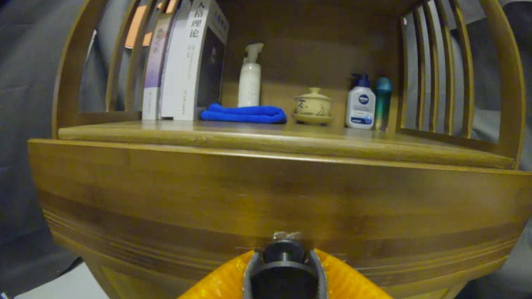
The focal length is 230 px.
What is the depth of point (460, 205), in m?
0.17
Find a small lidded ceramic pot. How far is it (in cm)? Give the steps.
Pixel: (314, 105)
Opposite edges: (295, 105), (331, 107)
Span in the image = sqrt((331 - 295)^2 + (107 - 105)^2) = 36 px
Physical span: about 7.1 cm
Distance from the camera = focal length * physical span / span in the image = 230 * 7.1 / 36 = 45.4 cm
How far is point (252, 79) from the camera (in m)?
0.45
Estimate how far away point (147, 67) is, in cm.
32.5
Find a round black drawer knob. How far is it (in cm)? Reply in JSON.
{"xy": [282, 275], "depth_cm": 11.9}
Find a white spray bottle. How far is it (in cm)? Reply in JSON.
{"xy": [249, 76], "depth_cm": 45.0}
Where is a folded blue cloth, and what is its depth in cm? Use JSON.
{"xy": [244, 113], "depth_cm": 37.1}
